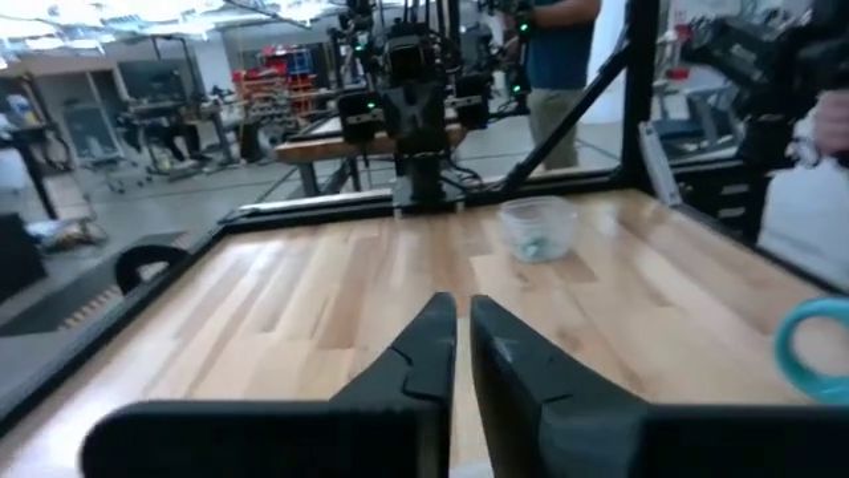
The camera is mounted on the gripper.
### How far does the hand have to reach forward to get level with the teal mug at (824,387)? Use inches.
5 inches.

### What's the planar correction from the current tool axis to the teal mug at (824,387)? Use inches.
Right: 10 inches; down: 5 inches.

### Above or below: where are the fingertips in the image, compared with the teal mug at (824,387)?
Above.

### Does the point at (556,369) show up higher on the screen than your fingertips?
No.

